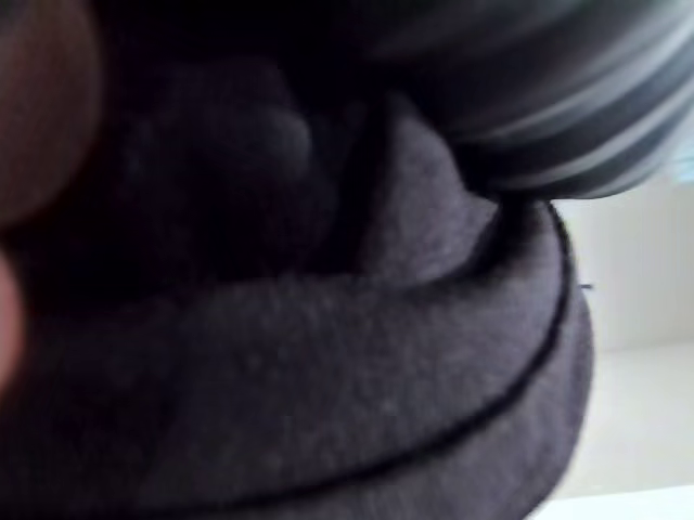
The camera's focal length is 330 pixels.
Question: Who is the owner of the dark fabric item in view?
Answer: The photo cannot show that.

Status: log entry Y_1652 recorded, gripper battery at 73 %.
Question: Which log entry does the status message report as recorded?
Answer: Y_1652

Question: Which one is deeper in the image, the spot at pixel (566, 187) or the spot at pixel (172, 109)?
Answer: The spot at pixel (566, 187).

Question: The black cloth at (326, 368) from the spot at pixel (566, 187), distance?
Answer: Roughly 0.069 m.

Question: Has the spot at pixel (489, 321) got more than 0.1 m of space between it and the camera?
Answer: No.

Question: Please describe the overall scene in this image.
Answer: The view is a blurry close-up dominated by dark, folded fabric with a seam along its edge. A dark, glossy, ridged form is at the upper right, and out-of-focus brownish and pinkish shapes are at the left edge. A bright, pale background is visible on the right.

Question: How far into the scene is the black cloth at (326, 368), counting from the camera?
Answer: Roughly 0.051 m.

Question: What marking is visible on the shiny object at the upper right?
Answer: Curved, lighter streaks or ridges.

